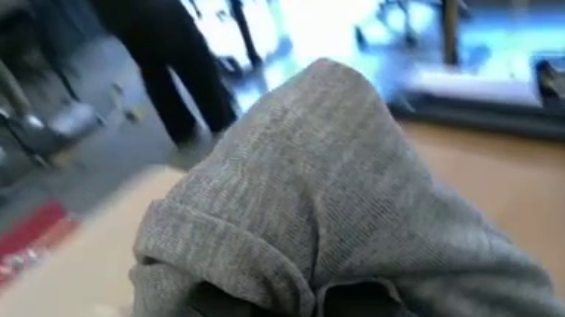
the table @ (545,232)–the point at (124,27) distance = 172.9 centimeters.
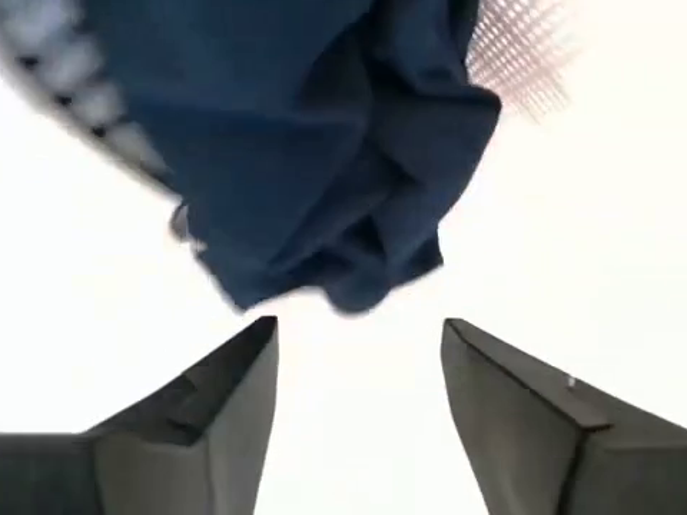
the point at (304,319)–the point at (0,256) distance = 18.6 centimeters.
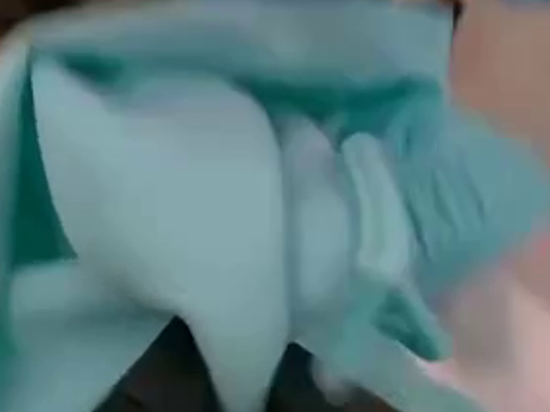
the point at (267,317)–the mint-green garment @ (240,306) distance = 0.4 centimeters.
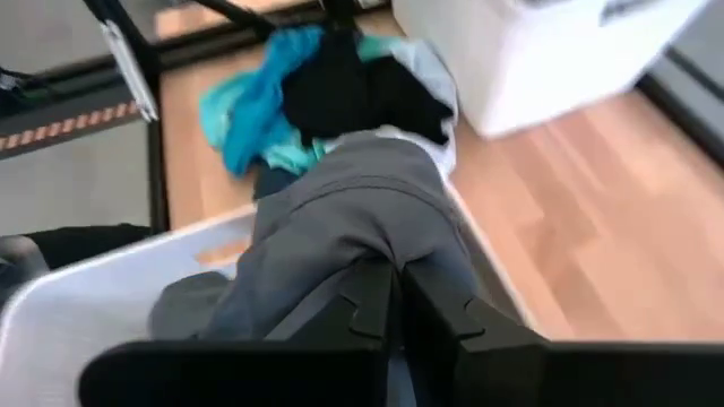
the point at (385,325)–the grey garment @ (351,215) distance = 4.3 centimeters.
